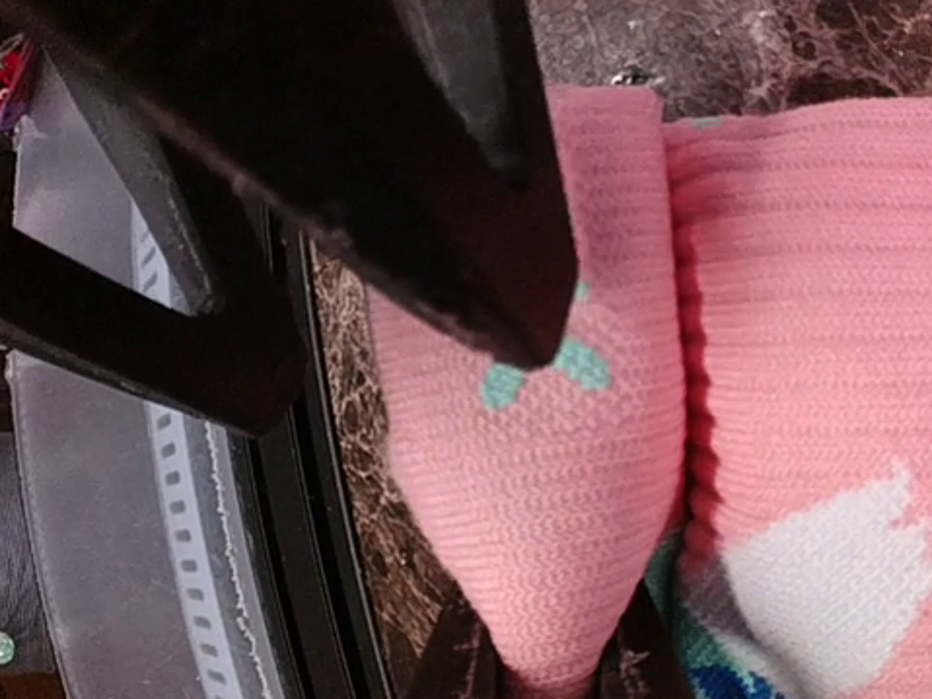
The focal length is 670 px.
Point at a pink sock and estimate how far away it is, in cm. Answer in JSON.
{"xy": [541, 479], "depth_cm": 6.8}
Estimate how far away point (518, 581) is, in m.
0.067
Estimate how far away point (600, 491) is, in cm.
6.8
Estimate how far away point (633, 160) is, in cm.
7.1
